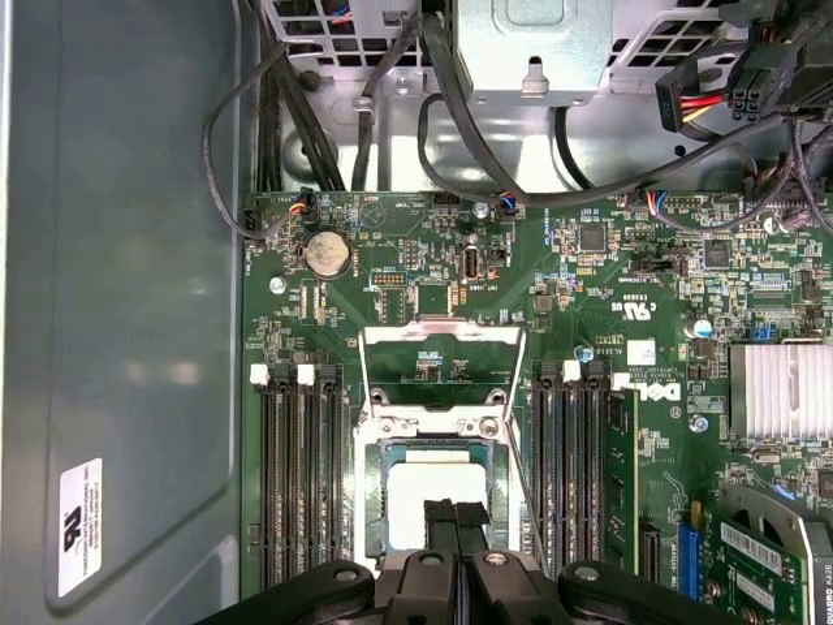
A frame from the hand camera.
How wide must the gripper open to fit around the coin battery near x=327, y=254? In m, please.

about 0.021 m

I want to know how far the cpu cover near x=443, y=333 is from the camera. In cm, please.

about 23.6 cm

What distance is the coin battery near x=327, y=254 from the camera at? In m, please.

about 0.235 m

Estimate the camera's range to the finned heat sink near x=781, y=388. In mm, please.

about 227 mm

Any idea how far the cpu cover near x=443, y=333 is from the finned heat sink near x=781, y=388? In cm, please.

about 15.3 cm

